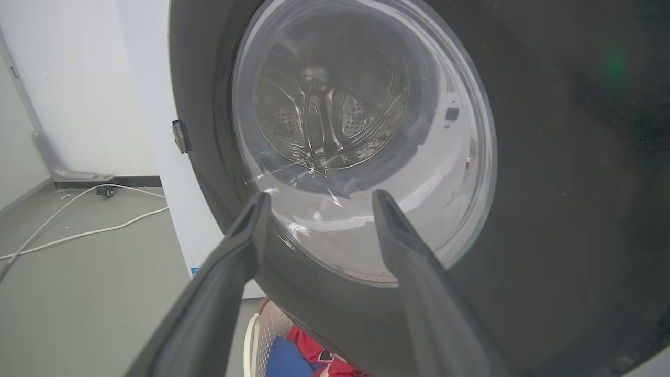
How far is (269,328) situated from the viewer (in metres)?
0.500

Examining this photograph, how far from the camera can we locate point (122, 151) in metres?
0.970

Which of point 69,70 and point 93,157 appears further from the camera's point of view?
point 93,157

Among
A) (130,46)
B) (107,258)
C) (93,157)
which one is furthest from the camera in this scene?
(93,157)

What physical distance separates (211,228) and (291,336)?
271mm

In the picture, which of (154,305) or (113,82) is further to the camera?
(113,82)

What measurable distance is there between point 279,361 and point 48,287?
0.675 metres

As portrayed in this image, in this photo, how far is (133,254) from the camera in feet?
2.487

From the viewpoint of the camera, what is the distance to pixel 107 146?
949mm

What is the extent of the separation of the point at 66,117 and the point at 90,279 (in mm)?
611

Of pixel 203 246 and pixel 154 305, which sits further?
pixel 154 305

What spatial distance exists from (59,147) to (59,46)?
1.246 feet

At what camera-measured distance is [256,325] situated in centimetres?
44.6

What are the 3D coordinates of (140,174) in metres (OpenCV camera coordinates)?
(-0.786, -0.033, 1.030)

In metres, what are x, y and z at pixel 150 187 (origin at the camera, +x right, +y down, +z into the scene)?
(-0.765, 0.021, 1.063)

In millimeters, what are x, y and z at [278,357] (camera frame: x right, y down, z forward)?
(-105, 334, 483)

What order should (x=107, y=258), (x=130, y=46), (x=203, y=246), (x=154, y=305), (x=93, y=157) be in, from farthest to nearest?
(x=93, y=157) → (x=107, y=258) → (x=154, y=305) → (x=203, y=246) → (x=130, y=46)

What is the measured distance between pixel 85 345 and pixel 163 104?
57.1cm

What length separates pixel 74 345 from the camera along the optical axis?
52.2 centimetres

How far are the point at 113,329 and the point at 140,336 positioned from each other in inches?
2.97

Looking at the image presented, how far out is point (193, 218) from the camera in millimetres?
480

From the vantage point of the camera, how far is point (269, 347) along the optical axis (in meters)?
0.509

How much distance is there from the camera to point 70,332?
0.546 meters
